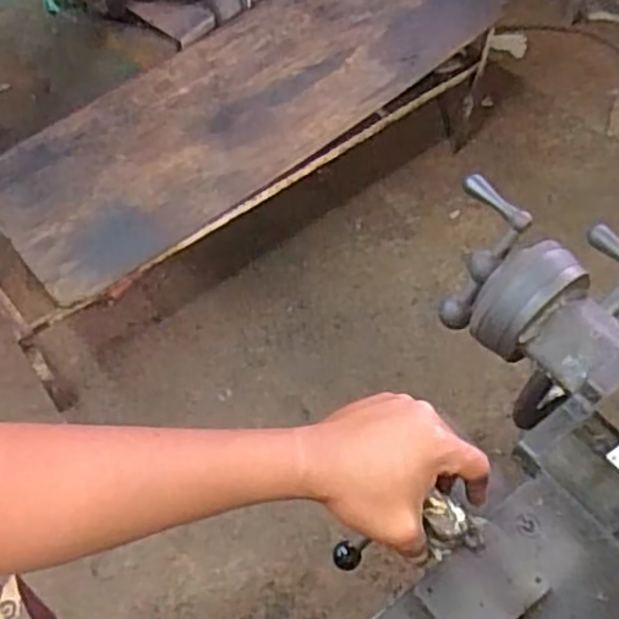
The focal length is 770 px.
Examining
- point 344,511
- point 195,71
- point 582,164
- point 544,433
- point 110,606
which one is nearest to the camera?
point 344,511

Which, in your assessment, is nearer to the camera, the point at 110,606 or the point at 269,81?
the point at 110,606

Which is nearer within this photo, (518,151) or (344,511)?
(344,511)

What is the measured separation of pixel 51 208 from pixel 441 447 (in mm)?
1285

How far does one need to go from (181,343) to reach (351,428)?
1.30m

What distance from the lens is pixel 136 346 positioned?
1762 millimetres

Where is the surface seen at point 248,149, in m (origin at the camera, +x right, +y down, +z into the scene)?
(-0.130, -0.341, 1.650)

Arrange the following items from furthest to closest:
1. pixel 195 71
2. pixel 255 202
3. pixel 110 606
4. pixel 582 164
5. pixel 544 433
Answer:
1. pixel 582 164
2. pixel 195 71
3. pixel 255 202
4. pixel 110 606
5. pixel 544 433

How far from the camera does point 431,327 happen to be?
5.786ft

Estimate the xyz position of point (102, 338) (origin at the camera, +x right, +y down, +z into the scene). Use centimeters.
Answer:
(-47.8, 6.6, 176.5)

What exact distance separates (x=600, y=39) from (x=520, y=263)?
2120 mm

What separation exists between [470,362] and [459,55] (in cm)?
71.7

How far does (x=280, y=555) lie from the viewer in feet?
4.80

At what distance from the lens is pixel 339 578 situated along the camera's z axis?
1.42 meters

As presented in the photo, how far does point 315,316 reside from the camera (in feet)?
5.85

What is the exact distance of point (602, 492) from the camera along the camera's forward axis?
565 mm

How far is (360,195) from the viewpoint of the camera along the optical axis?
204.5 cm

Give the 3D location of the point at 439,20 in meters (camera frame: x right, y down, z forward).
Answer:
(0.301, -0.670, 1.805)

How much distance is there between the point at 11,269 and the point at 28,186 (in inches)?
7.29

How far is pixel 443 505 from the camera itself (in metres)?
0.52

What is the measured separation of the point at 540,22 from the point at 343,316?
1.36 metres

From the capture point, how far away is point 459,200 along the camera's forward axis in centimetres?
203.0

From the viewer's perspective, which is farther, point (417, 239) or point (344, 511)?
point (417, 239)
